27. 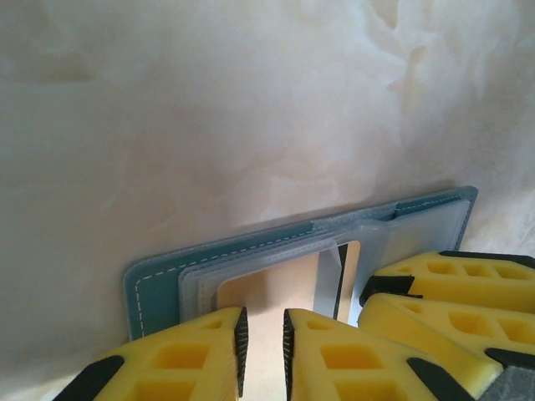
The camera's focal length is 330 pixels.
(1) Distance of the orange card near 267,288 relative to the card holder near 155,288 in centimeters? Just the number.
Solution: 3.4
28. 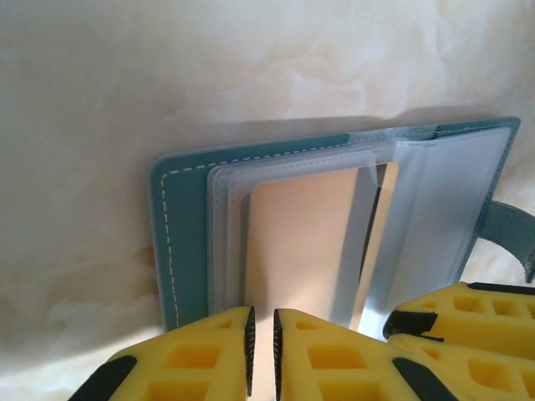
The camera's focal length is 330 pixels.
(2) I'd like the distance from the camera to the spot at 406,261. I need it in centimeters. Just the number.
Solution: 13.7
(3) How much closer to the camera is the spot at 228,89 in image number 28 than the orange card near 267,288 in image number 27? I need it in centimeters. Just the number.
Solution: 2.5
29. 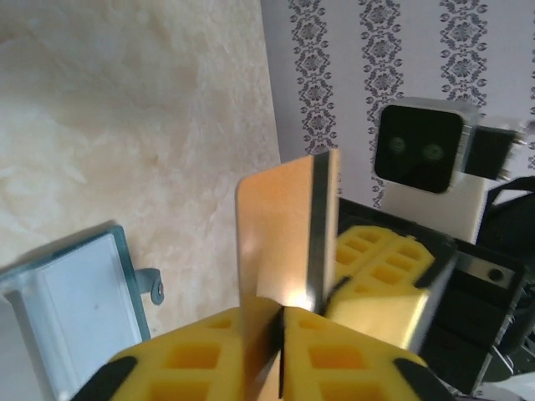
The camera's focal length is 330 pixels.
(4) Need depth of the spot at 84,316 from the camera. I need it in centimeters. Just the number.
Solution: 21.6
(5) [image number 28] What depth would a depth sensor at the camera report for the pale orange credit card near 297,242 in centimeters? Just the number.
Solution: 9.8
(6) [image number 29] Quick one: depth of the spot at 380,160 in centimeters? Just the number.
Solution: 17.7
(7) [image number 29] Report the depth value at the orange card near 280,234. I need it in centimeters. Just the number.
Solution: 8.1
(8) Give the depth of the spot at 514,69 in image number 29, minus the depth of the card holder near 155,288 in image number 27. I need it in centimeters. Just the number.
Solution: 46.5
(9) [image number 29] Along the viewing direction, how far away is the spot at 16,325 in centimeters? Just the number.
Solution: 17.7
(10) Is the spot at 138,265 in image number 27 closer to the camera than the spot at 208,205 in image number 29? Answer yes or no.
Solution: yes
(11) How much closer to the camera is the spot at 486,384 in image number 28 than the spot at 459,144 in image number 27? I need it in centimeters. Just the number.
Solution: 4.8
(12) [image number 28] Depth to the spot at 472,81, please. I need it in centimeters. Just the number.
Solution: 12.4
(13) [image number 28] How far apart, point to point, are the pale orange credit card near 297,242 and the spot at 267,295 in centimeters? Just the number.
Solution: 1.9
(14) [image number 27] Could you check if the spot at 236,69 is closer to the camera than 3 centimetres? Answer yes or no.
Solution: no
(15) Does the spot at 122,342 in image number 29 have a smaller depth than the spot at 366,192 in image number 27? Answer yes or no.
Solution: no
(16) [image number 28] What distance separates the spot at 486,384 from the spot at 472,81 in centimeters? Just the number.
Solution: 10.4
